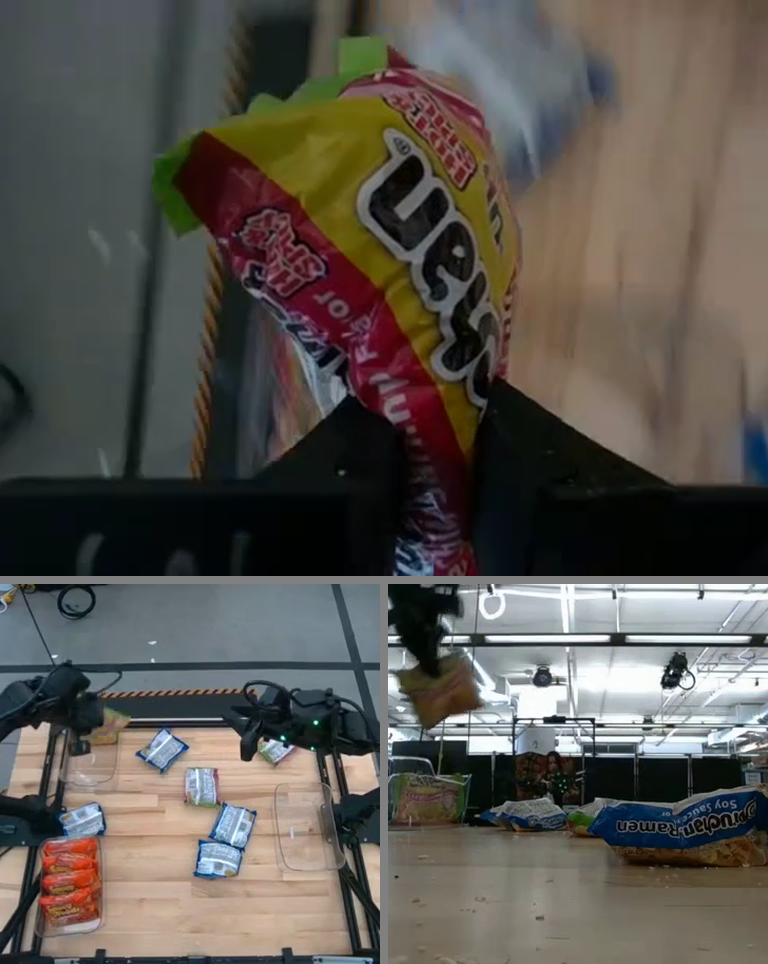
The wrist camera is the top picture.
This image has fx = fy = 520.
Prompt: Camera-to-green-pink-yellow plastic ramen packet at [391, 241] range in cm?
Response: 7.7 centimetres

Prompt: From the viewpoint of this shot, is point [293, 452] under 3 centimetres away? True or false?
Response: False

Prompt: How far is point [75, 132] from where the picture was taken in cm?
Response: 167.8 centimetres

Prompt: What is the depth value of point [16, 332] in cm?
Response: 177.2 centimetres

Prompt: Can you measure point [644, 152] to the green-pink-yellow plastic ramen packet at [391, 241] in cm?
Response: 30.7 centimetres

Prompt: how much further is point [30, 294] than point [137, 502] from the cam
[cm]
Response: 171.5 centimetres

